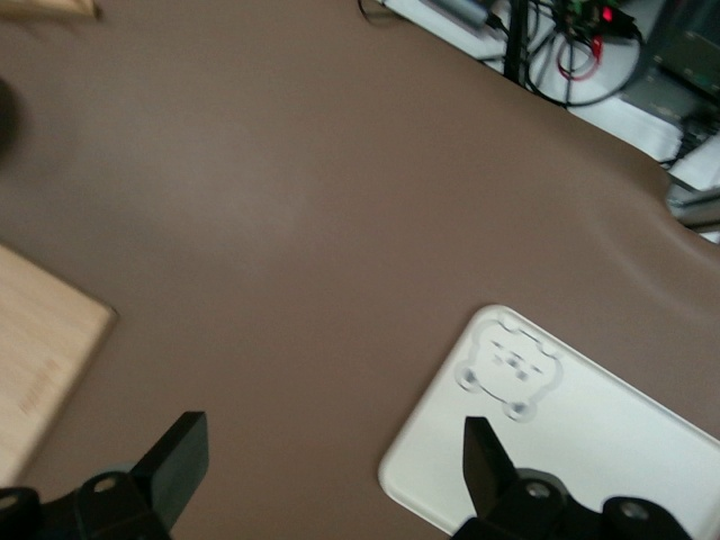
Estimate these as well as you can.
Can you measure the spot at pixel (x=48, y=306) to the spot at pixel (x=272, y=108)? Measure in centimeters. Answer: 35.6 cm
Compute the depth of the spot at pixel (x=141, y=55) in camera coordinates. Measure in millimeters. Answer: 535 mm
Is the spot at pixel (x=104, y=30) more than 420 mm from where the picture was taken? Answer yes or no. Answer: yes
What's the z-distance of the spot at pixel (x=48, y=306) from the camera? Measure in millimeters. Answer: 509 mm
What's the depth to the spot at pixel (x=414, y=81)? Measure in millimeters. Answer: 539 mm
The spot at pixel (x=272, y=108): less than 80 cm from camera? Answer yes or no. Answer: yes
